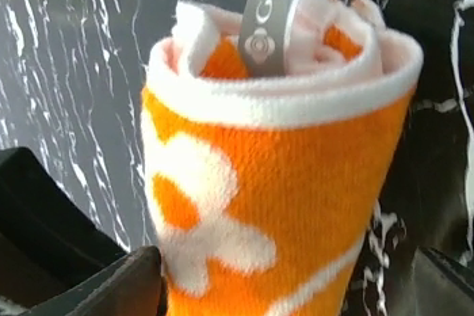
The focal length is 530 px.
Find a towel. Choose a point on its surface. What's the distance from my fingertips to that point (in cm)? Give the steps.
Where the fingertips would meet: pixel (284, 260), depth ~ 14.9 cm
Towel: pixel (266, 168), depth ~ 11.7 cm
Ahead = object depth - fingertip depth = 11.7 - 14.9 = -3.2 cm
Right of the fingertips ~ -0.4 cm
Down from the fingertips ~ -2.4 cm
Total distance = sqrt(ahead**2 + right**2 + down**2) = sqrt((-3.2)**2 + (-0.4)**2 + (-2.4)**2) = 4.0 cm
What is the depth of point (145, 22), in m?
0.26
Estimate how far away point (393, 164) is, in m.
0.16
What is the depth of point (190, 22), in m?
0.12
